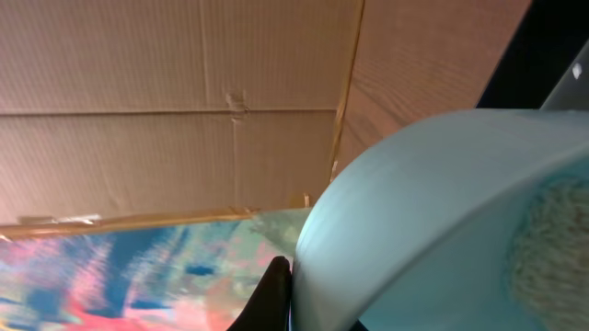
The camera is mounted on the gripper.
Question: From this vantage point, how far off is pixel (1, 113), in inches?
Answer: 15.2 inches.

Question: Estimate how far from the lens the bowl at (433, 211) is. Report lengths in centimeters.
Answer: 5.6 centimeters.

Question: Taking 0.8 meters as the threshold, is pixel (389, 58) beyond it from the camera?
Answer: No.

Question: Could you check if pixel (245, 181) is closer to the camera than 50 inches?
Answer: Yes.

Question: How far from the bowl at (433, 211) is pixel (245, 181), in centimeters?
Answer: 49.2 centimeters.

